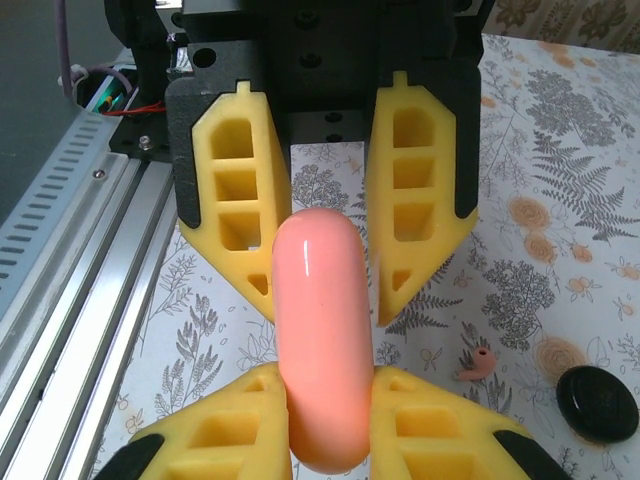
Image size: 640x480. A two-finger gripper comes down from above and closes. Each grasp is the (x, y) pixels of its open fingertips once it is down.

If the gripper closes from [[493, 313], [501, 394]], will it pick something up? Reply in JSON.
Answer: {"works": false, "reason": "slips"}

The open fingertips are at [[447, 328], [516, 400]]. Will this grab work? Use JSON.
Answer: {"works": true}

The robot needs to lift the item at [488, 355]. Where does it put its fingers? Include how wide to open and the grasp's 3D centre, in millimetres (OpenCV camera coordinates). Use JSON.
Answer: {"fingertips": [[454, 348], [501, 384]], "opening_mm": 39, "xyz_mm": [110, 90, 276]}

